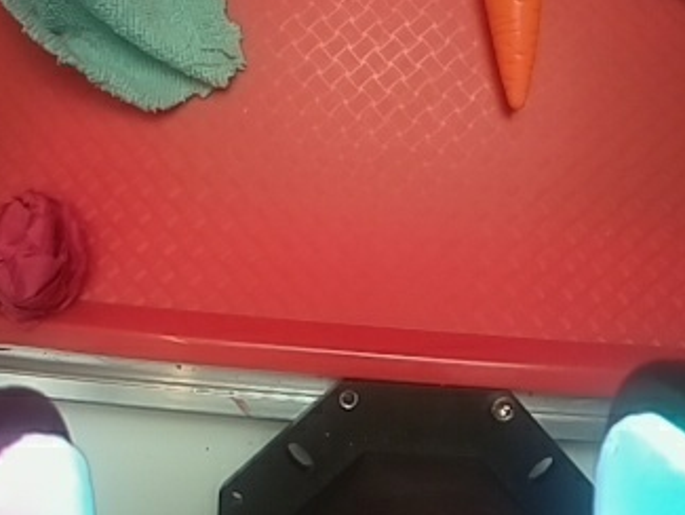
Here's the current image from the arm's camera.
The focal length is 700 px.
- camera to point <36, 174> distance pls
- Looks like 29.0 cm.
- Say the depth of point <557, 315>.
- The depth is 29.1 cm.
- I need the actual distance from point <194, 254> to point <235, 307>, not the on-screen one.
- 2.7 cm or so.
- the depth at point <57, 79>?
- It's roughly 28.8 cm from the lens.
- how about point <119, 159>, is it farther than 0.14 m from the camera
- yes
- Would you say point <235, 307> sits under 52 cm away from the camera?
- yes
